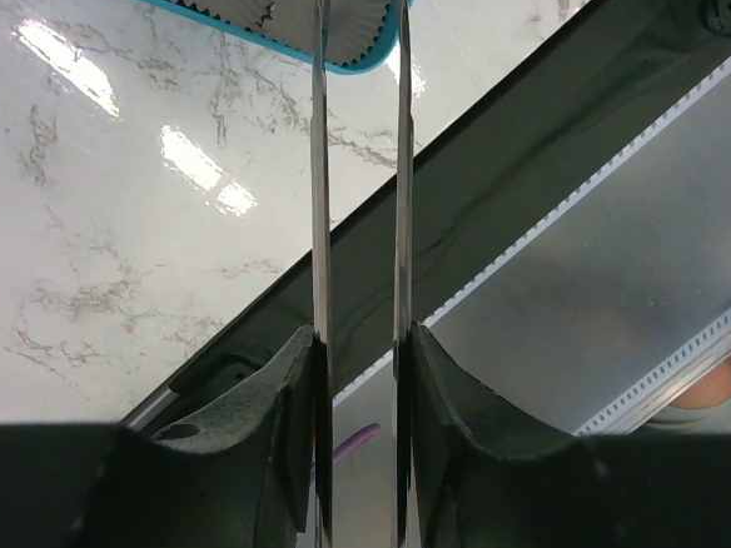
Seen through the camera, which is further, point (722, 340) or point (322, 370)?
point (722, 340)

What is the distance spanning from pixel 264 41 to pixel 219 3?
3.9 centimetres

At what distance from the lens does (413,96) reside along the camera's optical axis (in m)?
0.295

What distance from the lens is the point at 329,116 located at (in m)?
0.284

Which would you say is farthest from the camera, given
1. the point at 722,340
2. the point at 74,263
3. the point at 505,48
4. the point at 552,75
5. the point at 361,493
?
the point at 722,340

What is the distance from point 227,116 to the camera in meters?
0.263

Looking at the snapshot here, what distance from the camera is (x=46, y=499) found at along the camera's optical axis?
3.2 centimetres

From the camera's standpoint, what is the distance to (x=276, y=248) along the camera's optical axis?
0.320 meters

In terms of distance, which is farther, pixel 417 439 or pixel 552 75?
pixel 552 75

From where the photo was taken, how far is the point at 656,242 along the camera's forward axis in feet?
1.523

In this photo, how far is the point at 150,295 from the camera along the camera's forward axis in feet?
1.003

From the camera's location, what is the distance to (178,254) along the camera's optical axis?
0.297m

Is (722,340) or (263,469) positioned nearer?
(263,469)

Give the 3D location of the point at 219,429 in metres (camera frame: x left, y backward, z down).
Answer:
(0.021, -0.070, 0.022)

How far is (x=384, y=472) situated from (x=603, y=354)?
0.276 meters

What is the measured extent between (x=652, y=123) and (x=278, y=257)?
306 millimetres

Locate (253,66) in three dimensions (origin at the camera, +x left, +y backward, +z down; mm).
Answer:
(59, -254, -108)

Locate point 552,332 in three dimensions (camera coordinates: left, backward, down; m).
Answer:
(-0.185, -0.485, 0.058)

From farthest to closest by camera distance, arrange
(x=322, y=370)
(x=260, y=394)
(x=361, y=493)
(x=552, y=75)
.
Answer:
(x=361, y=493) → (x=552, y=75) → (x=322, y=370) → (x=260, y=394)

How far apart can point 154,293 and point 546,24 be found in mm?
297

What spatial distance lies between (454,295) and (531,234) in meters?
0.079

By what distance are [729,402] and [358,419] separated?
697 mm

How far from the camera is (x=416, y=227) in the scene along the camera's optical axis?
1.140 ft
